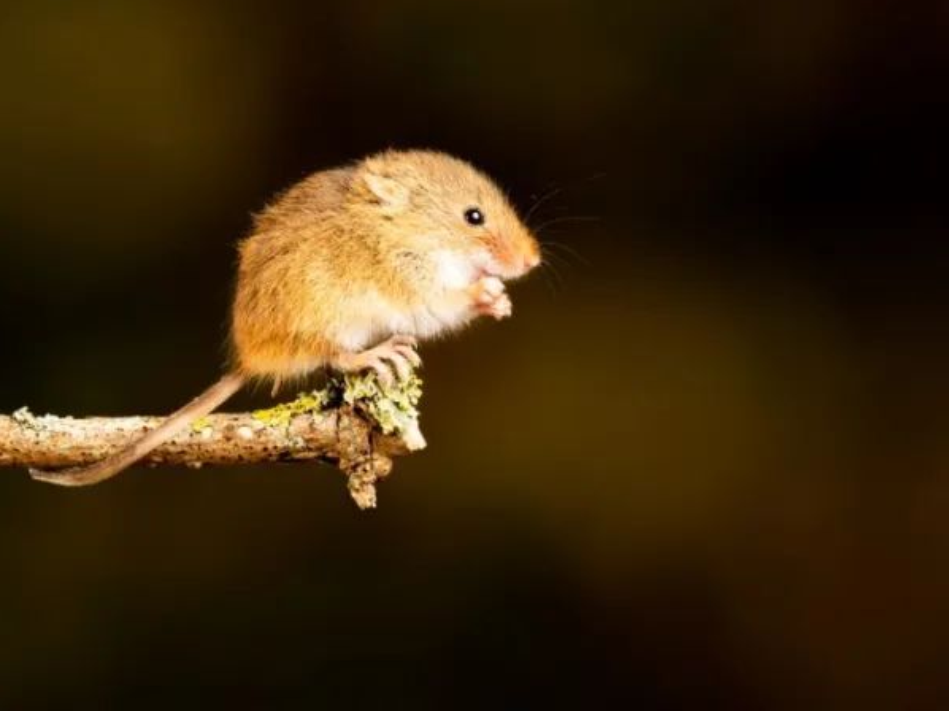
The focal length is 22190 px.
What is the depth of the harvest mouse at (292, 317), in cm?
293.3
